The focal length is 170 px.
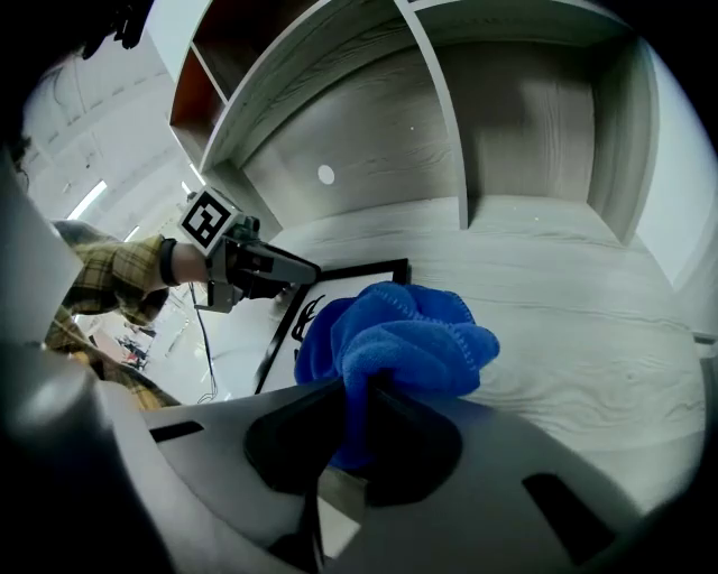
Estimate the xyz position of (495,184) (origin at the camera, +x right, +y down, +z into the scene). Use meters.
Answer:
(0.246, -0.192, 0.228)

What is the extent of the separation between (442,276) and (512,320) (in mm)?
83

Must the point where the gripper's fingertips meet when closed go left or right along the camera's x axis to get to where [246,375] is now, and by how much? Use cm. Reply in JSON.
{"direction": "left", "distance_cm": 14.6}

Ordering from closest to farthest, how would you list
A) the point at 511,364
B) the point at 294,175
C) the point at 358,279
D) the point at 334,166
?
the point at 511,364 → the point at 358,279 → the point at 334,166 → the point at 294,175

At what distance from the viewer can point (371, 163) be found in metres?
0.308

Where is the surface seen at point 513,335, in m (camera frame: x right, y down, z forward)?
(0.123, 0.037, 0.106)

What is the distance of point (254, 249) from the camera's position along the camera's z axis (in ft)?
0.603

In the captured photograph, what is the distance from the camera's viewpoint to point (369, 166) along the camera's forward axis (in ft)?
1.037

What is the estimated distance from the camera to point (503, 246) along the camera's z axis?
0.165 m

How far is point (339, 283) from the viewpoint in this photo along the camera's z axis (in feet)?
0.726

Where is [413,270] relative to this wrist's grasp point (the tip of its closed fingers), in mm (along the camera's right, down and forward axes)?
(72, -76, 91)

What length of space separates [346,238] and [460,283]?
0.765ft

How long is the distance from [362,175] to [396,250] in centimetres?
23.0

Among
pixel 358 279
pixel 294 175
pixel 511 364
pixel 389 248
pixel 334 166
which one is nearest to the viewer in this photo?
pixel 511 364

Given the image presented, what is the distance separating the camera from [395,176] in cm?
31.1

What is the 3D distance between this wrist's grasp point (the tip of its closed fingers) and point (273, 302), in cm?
22.5

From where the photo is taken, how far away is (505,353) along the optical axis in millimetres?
102

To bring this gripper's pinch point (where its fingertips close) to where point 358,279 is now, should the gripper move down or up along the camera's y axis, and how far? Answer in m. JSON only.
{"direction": "up", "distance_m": 0.066}

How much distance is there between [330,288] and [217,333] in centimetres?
30.3

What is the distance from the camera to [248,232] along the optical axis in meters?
0.199

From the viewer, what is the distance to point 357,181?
0.355 m

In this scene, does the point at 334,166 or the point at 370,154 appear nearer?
the point at 370,154

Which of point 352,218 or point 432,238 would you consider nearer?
point 432,238

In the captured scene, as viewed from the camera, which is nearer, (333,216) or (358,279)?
(358,279)

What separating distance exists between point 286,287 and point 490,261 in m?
0.295

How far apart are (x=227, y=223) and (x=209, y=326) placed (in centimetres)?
34.7

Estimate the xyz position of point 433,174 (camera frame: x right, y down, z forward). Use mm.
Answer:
(143, -223, 273)
